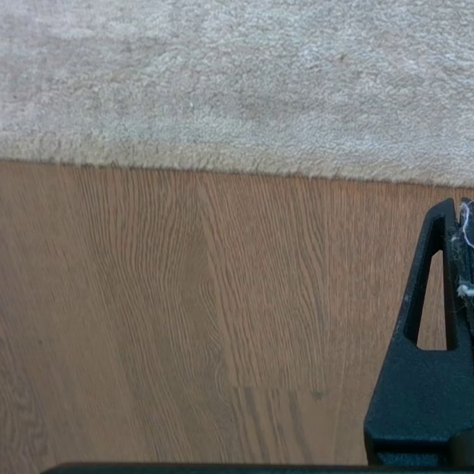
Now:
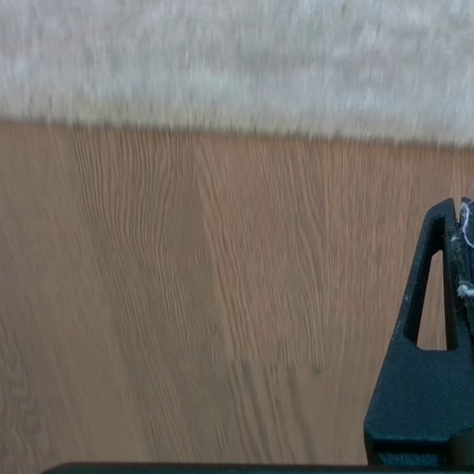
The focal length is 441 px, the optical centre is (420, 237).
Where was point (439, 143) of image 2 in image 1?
[435, 183]
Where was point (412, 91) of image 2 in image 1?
[408, 136]
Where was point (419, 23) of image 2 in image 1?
[414, 73]
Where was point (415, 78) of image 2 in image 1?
[411, 123]
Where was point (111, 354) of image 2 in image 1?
[117, 380]
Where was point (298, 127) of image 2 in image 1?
[299, 167]
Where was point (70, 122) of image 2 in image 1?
[78, 163]
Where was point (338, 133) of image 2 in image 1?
[337, 173]
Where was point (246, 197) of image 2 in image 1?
[248, 233]
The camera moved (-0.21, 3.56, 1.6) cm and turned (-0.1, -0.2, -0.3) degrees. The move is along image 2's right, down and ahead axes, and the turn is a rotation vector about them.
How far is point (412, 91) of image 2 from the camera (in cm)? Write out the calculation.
Same point in image 1: (408, 136)
Lens distortion: small
Corrected for the turn = (408, 136) rotated by (0.1, 0.2, 0.3) degrees = (410, 135)
Disparity in y = 135 - 91 = 44 px
Pixels from centre = 135 - 237 = -102 px
Depth = (focal length * move down - pixels from centre * move ahead) / disparity = (441 * 3.56 - (-102) * 1.6) / 44 = (1569.96 - (-163.2)) / 44 = 1733.16 / 44 = 39.4 cm
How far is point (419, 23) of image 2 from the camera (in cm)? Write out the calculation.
Same point in image 1: (414, 73)
Lens distortion: small
Corrected for the turn = (414, 73) rotated by (0.1, 0.2, 0.3) degrees = (416, 72)
Disparity in y = 72 - 23 = 49 px
Pixels from centre = 72 - 237 = -165 px
Depth = (focal length * move down - pixels from centre * move ahead) / disparity = (441 * 3.56 - (-165) * 1.6) / 49 = (1569.96 - (-264)) / 49 = 1833.96 / 49 = 37.4 cm
